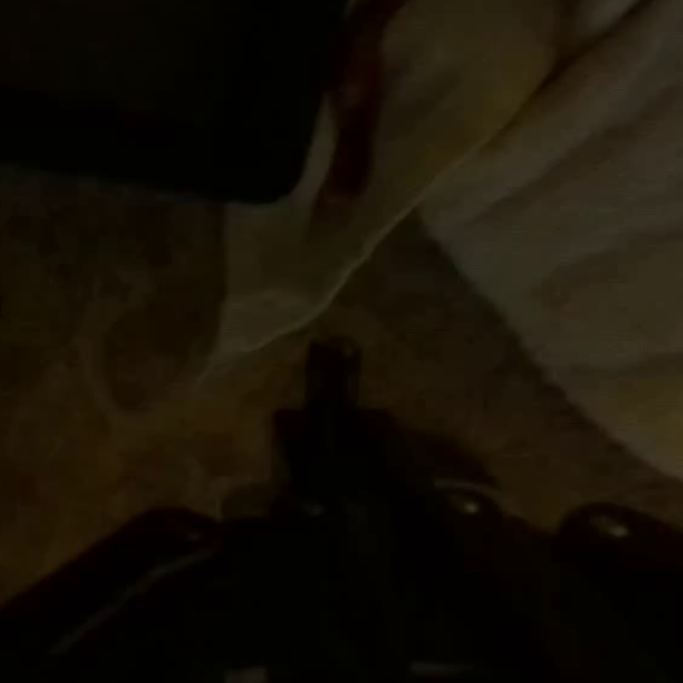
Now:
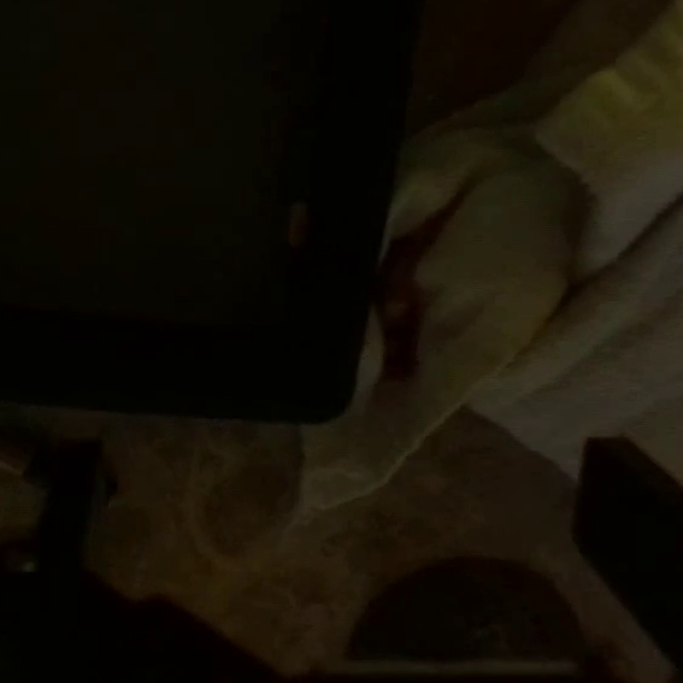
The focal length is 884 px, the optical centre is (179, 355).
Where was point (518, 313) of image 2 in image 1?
[499, 86]
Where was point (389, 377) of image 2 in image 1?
[334, 186]
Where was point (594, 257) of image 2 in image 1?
[592, 20]
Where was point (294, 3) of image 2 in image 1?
out of view
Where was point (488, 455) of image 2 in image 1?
[429, 307]
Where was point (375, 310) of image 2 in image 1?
[327, 92]
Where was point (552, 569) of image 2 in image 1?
[485, 446]
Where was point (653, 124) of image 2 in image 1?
out of view
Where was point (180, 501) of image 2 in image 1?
[74, 337]
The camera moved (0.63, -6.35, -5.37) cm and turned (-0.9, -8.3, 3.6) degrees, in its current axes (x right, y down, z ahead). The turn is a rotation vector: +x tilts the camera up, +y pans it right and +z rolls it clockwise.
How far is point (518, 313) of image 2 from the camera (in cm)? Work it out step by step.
In image 1: (499, 86)
Lens distortion: small
Corrected for the turn = (499, 86) rotated by (0.9, 8.3, -3.6) degrees = (635, 27)
Parallax in y = 27 − 313 = -286 px
Pixels from centre = 27 − 355 = -328 px
Depth = (focal length × move down − pixels from centre × move ahead) / parallax = (884 × (-6.35) − (-328) × (-5.37)) / (-286) = (-5613.4 − 1761.36) / (-286) = -7374.76 / (-286) = 25.8 cm
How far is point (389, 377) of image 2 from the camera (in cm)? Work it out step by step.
In image 1: (334, 186)
Lens distortion: small
Corrected for the turn = (334, 186) rotated by (0.9, 8.3, -3.6) degrees = (459, 151)
Parallax in y = 151 − 377 = -226 px
Pixels from centre = 151 − 355 = -204 px
Depth = (focal length × move down − pixels from centre × move ahead) / parallax = (884 × (-6.35) − (-204) × (-5.37)) / (-226) = (-5613.4 − 1095.48) / (-226) = -6708.88 / (-226) = 29.7 cm
